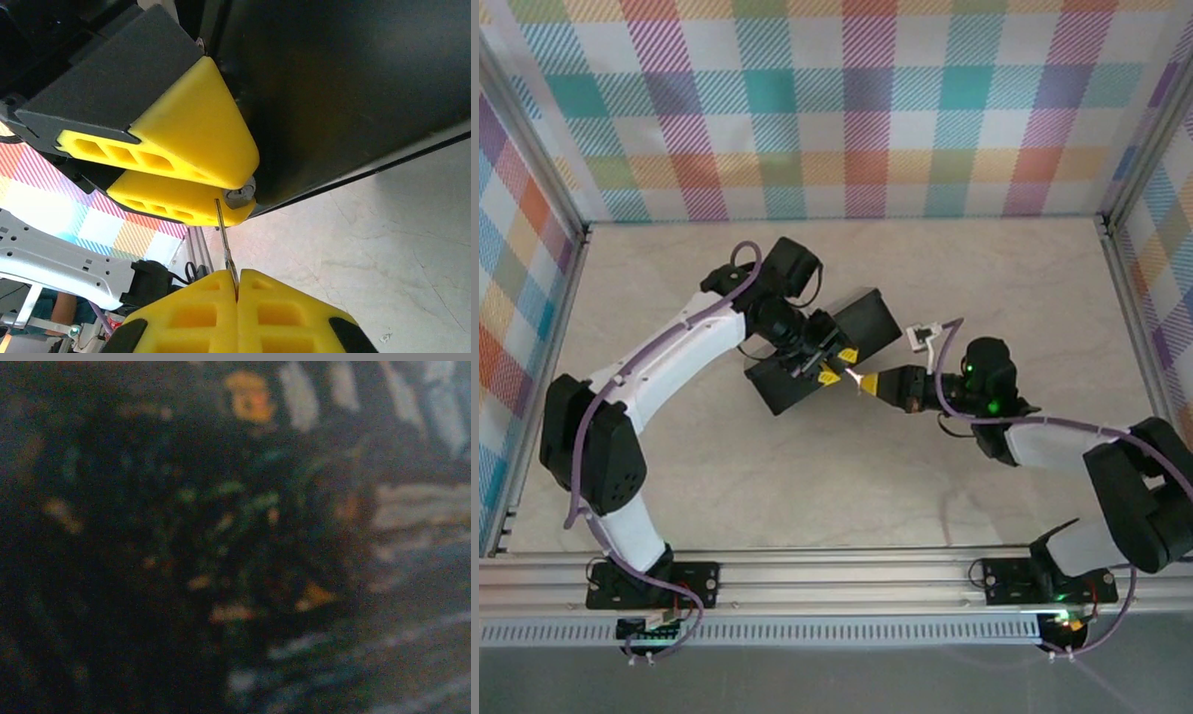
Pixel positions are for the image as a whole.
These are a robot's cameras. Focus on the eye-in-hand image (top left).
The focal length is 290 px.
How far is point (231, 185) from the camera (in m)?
0.097
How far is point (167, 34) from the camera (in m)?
0.092
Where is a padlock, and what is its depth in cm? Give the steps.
Location: (240, 195)
Edges: (225, 203), (255, 187)
Size in the image = √((255 − 225)² + (203 − 187)²) = 34 px
Physical size ≈ 1.4 cm
Depth = focal length × physical size ÷ size in the image = 290 × 1.4 ÷ 34 = 11.9 cm
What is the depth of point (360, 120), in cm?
6.8
